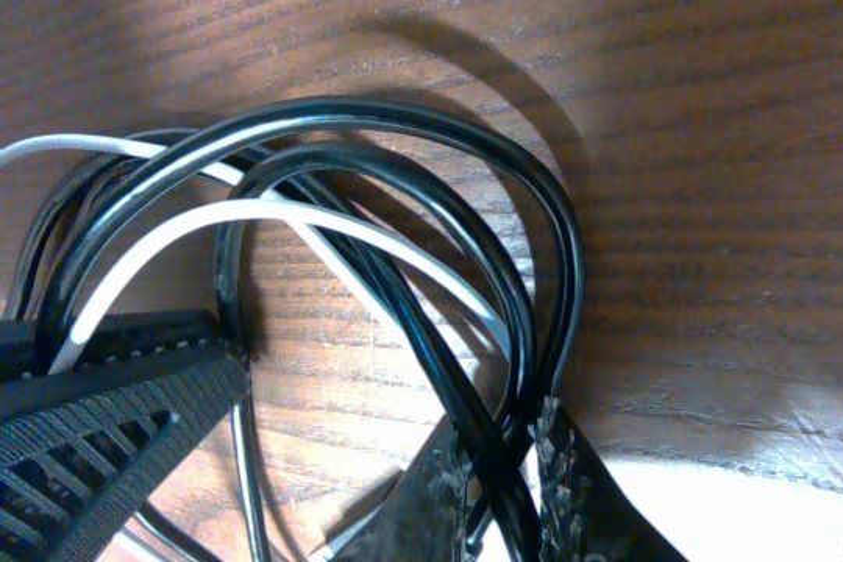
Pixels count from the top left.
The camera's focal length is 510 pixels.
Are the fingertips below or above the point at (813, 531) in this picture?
above
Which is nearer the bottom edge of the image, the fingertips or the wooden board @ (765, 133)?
the fingertips
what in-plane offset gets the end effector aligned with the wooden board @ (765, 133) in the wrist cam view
3.7 centimeters right, then 6.1 centimeters up
